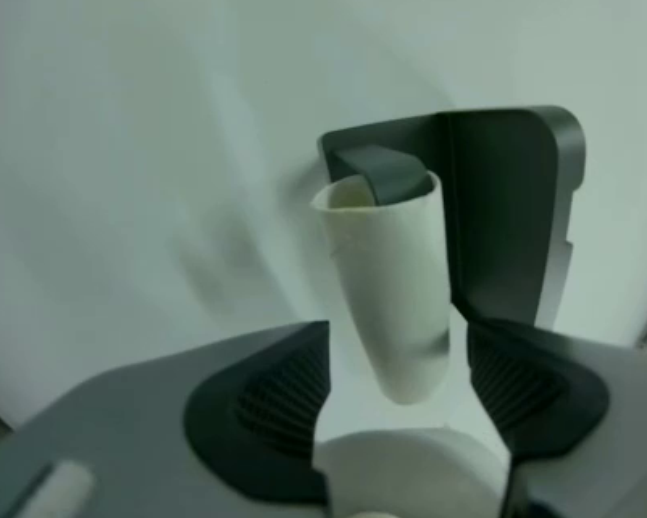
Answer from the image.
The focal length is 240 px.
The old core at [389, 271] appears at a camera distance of 71 millimetres.
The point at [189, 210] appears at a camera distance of 143 millimetres.
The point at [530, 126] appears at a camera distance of 61 millimetres.
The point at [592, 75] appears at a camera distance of 85 millimetres.
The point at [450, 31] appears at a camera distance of 91 millimetres.
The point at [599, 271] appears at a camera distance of 181 millimetres.
